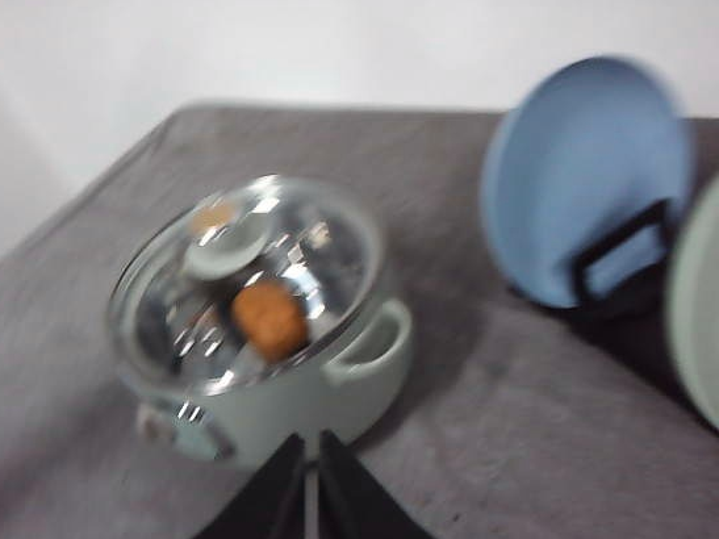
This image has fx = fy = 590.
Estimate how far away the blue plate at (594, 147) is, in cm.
48.5
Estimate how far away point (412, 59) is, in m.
0.804
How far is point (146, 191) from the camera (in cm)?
92.0
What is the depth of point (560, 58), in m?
0.699
